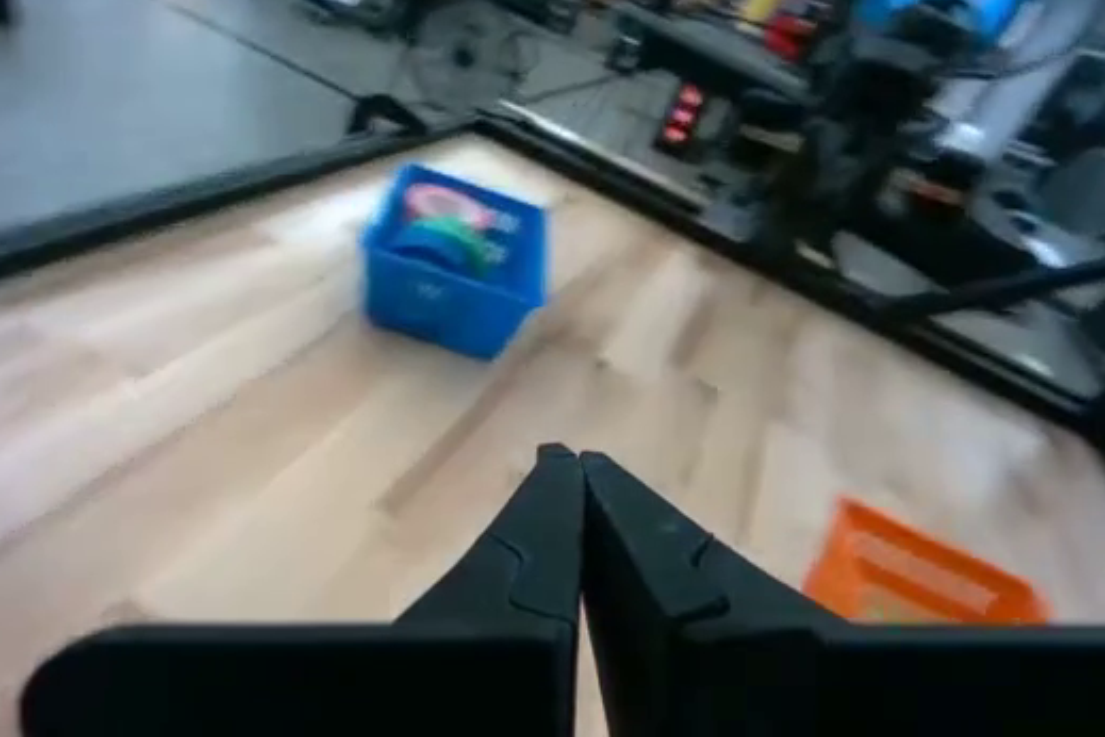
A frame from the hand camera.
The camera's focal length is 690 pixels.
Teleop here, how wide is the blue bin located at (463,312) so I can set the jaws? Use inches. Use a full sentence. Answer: The width of the blue bin located at (463,312) is 4.5 inches.
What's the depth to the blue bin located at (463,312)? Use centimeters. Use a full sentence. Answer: In this image, the depth of the blue bin located at (463,312) is roughly 41.7 centimeters.
